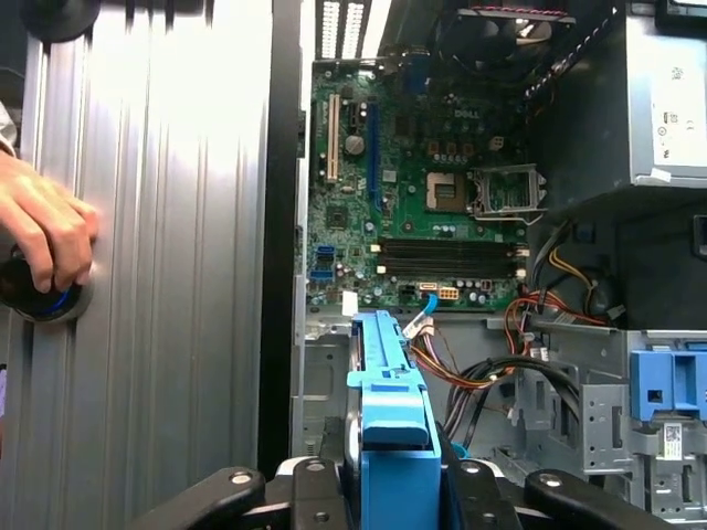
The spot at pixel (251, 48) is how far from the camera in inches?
18.1 inches

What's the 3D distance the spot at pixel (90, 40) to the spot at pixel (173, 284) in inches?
10.6 inches

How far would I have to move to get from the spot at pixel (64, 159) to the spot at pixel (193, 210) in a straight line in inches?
5.5 inches

